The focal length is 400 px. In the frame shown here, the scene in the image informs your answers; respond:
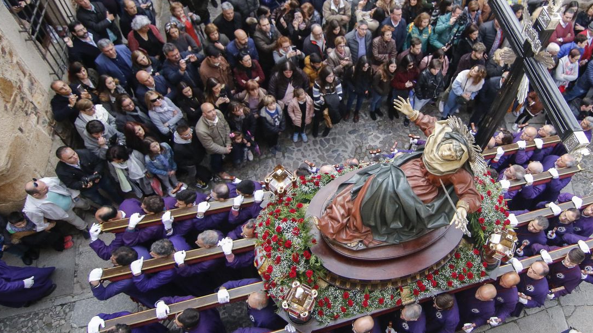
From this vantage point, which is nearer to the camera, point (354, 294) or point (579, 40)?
point (354, 294)

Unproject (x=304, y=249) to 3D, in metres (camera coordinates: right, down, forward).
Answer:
(0.11, 1.13, 5.45)

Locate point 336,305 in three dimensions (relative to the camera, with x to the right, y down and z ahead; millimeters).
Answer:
(527, 1808, 5203)

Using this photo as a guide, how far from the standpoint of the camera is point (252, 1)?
9.16 m

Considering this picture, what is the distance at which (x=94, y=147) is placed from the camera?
22.4ft

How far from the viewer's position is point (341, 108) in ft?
27.3

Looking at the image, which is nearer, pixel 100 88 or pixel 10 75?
pixel 10 75

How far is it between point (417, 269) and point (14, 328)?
20.5ft

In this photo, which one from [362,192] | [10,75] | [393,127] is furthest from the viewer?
[393,127]

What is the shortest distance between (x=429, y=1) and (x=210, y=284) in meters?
7.93

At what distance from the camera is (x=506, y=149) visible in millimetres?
6700

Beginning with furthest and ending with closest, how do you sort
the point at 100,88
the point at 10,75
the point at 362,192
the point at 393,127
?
1. the point at 393,127
2. the point at 100,88
3. the point at 10,75
4. the point at 362,192

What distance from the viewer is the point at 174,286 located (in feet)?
21.0

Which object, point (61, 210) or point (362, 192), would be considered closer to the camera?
point (362, 192)

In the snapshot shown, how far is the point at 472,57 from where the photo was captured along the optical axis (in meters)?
8.24

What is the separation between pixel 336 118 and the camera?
830 centimetres

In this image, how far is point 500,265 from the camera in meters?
5.60

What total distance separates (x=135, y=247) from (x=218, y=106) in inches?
116

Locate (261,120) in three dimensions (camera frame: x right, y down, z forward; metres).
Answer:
(-0.67, -0.87, 7.78)

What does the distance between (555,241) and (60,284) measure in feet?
26.8

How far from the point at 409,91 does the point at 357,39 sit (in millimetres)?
1580

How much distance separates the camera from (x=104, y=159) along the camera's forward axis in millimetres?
6994

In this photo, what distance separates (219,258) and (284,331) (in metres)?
1.39
